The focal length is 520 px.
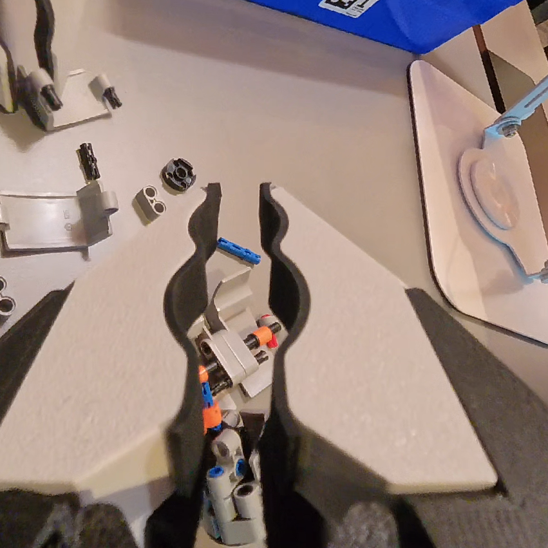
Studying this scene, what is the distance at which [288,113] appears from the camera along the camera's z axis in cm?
31.7

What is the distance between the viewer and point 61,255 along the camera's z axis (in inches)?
7.92

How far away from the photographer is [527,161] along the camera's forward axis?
1.673 ft

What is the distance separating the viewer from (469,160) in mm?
428

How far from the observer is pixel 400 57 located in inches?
16.98

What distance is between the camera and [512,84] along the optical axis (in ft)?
1.85

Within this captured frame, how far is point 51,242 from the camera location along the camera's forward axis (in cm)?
19.7

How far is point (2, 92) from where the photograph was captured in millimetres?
190
